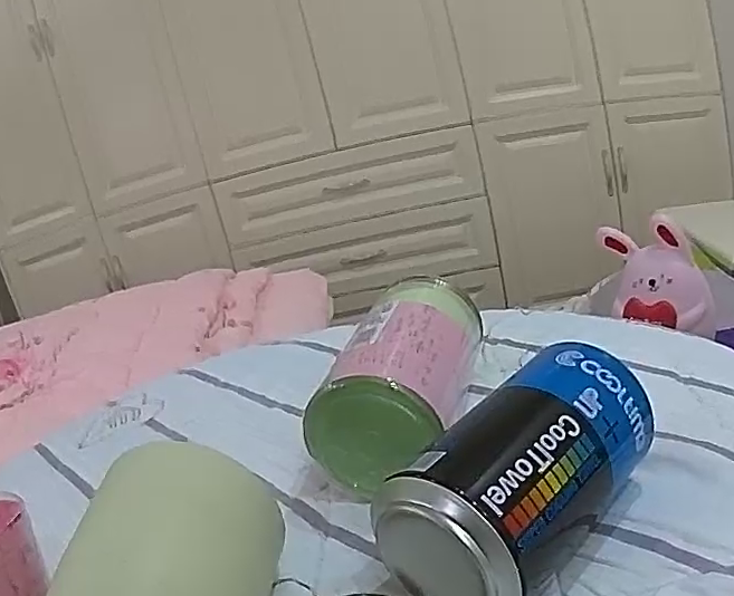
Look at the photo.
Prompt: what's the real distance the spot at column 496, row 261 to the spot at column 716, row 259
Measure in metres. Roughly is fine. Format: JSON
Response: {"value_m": 0.9}

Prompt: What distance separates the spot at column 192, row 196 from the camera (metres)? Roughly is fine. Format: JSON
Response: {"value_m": 2.1}

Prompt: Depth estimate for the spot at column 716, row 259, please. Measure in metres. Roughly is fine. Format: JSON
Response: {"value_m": 1.3}

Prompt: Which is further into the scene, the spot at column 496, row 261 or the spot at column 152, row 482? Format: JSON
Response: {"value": "spot at column 496, row 261"}

